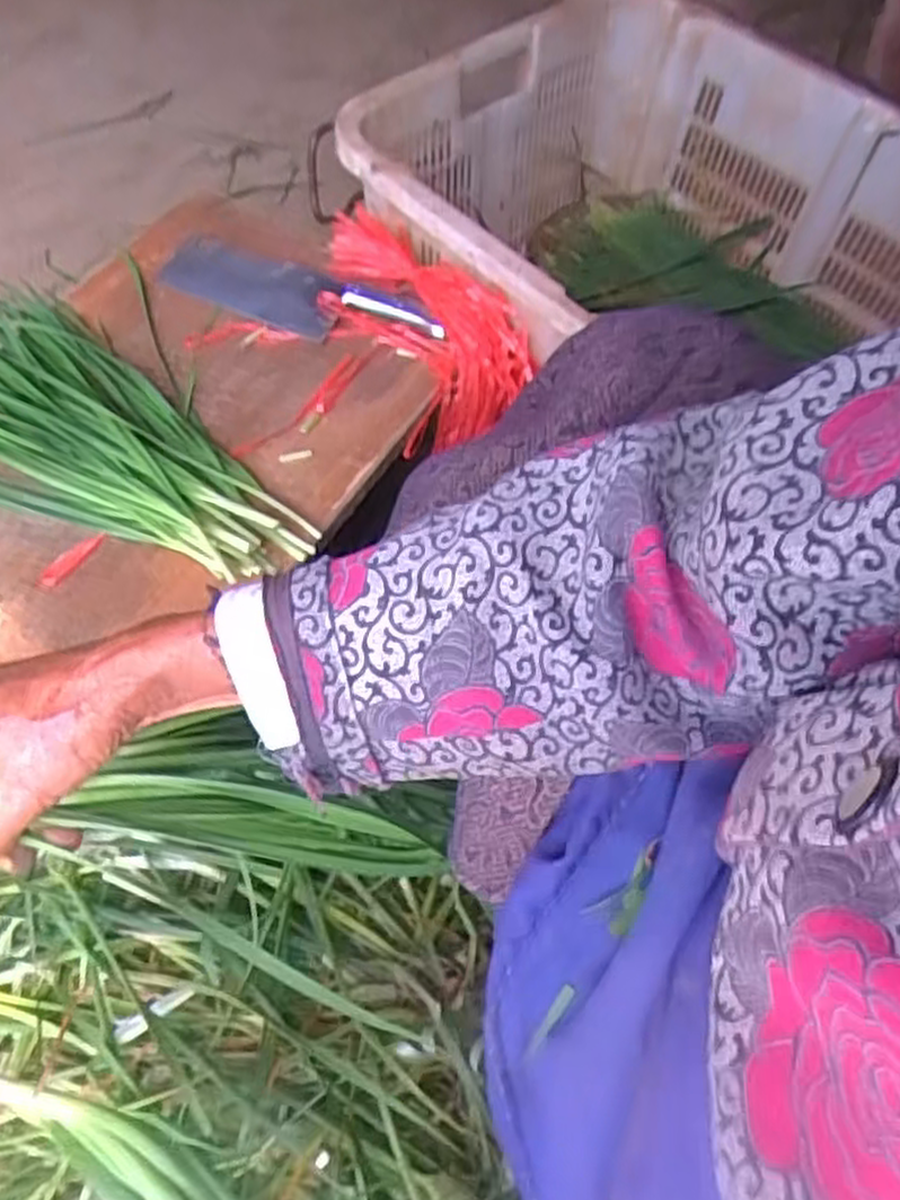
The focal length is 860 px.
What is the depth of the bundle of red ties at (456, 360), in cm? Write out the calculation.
Opposite edges: (359, 205), (486, 430)
Physical size ≈ 24.3 cm
Size in the image = √((486 − 359)² + (430 − 205)²) = 258 px
Depth = focal length × physical size ÷ size in the image = 860 × 24.3 ÷ 258 = 81.0 cm
